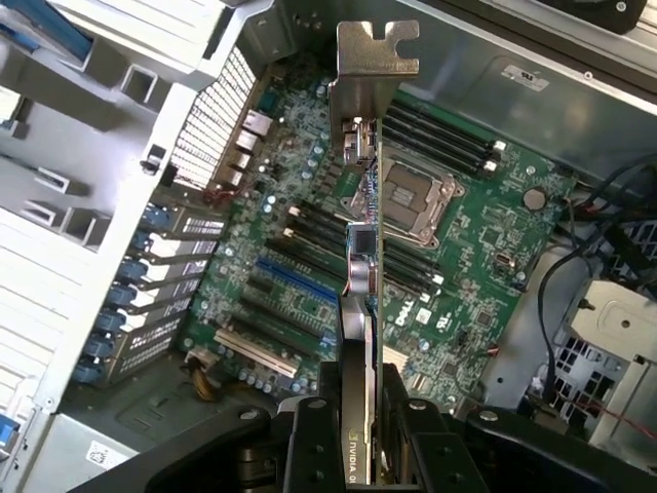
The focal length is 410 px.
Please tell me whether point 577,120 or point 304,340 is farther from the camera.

Point 304,340, by depth.

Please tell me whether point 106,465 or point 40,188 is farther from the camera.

Point 40,188, by depth.

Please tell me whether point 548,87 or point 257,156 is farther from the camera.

Point 257,156, by depth.

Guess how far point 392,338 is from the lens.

Close to 39.2 centimeters.

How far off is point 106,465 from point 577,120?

That's roughly 40.3 centimeters.

